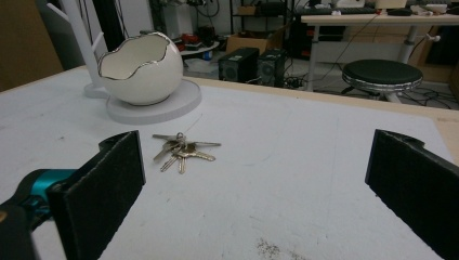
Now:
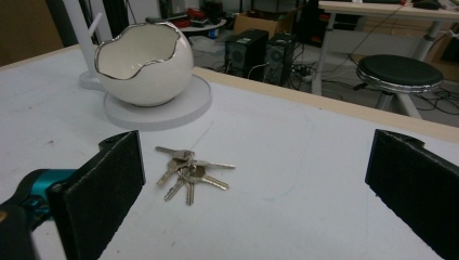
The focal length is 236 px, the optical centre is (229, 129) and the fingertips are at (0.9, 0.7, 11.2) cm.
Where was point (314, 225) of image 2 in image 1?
[287, 180]
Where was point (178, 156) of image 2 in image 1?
[171, 139]
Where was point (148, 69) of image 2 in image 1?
[143, 70]
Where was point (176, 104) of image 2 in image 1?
[170, 101]
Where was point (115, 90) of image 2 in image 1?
[115, 91]
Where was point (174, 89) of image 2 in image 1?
[167, 87]
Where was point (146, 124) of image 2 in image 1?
[144, 117]
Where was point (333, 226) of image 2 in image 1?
[304, 180]
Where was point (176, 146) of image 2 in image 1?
[170, 132]
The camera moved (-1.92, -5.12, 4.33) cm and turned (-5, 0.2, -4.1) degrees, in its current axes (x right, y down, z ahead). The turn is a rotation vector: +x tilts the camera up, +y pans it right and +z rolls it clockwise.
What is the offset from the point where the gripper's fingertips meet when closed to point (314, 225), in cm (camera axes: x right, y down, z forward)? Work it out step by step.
Same point in image 1: (287, 180)
Lens distortion: small
Corrected for the turn = (287, 180) rotated by (5, -0.2, 4.1) degrees = (282, 163)
Parallax in y = 163 - 225 = -62 px
Pixels from centre = 163 - 129 = 34 px
Depth = (focal length · move down - pixels from centre · move ahead) / parallax = (236 · (-5.12) - 34 · 4.33) / (-62) = (-1208.32 - 147.22) / (-62) = -1355.54 / (-62) = 21.9 cm
Right of the camera = (x - centre x) · depth / focal length = (314 - 229) · 21.9 / 236 = 7.9 cm
Down from the camera = (y - centre y) · depth / focal length = (225 - 129) · 21.9 / 236 = 8.9 cm
Offset = (right, down, depth) - fingertips = (7.9, 8.9, 21.9) - (0.9, 0.7, 11.2) = (7.0, 8.2, 10.7) cm
Would closing now pinch that exact spot? no
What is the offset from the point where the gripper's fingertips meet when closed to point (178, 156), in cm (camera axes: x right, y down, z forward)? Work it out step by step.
Same point in image 1: (171, 139)
Lens distortion: small
Corrected for the turn = (171, 139) rotated by (5, -0.2, 4.1) degrees = (170, 114)
Parallax in y = 114 - 156 = -42 px
Pixels from centre = 114 - 129 = -15 px
Depth = (focal length · move down - pixels from centre · move ahead) / parallax = (236 · (-5.12) - (-15) · 4.33) / (-42) = (-1208.32 - (-64.95)) / (-42) = -1143.37 / (-42) = 27.2 cm
Right of the camera = (x - centre x) · depth / focal length = (178 - 229) · 27.2 / 236 = -5.9 cm
Down from the camera = (y - centre y) · depth / focal length = (156 - 129) · 27.2 / 236 = 3.1 cm
Offset = (right, down, depth) - fingertips = (-5.9, 3.1, 27.2) - (0.9, 0.7, 11.2) = (-6.8, 2.4, 16.0) cm
Would closing now pinch that exact spot? no
